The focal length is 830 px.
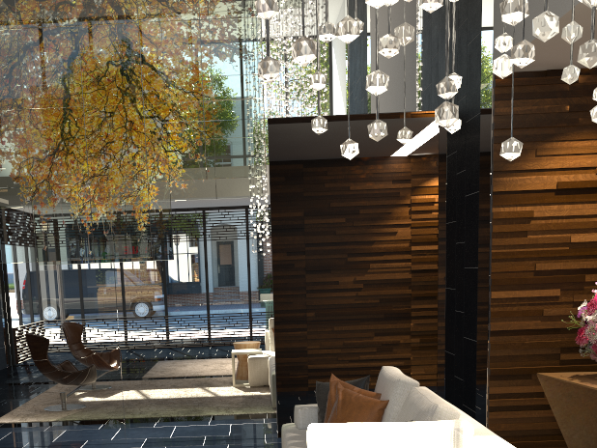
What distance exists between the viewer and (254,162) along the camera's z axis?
6.63 meters

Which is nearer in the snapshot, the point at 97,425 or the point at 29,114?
the point at 29,114

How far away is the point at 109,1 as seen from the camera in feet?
21.8

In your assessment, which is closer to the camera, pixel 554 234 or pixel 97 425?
pixel 554 234

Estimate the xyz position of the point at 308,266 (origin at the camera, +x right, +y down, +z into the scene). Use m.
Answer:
(0.13, 0.52, 10.47)

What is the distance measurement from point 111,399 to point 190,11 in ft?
10.8

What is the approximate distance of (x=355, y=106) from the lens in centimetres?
763

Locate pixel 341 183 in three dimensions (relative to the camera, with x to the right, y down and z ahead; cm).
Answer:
(51, -45, 1054)

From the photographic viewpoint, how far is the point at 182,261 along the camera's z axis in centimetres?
748

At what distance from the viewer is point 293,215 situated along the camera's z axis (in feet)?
34.4

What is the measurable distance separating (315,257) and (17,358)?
4.23 meters

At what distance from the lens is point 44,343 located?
7370 mm

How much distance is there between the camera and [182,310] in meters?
7.45

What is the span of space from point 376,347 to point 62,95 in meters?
5.36

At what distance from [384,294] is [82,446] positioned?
455 centimetres

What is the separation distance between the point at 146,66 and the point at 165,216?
1386 mm

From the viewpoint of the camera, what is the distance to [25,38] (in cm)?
658

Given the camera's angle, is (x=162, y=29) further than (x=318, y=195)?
No

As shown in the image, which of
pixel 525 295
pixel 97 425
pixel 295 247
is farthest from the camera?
pixel 295 247

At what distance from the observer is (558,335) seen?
6239 millimetres

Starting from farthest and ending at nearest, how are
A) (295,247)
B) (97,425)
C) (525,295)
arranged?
(295,247)
(97,425)
(525,295)

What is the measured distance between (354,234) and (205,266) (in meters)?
3.40

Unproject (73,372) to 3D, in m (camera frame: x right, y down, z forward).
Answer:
(-2.03, 1.30, 7.37)
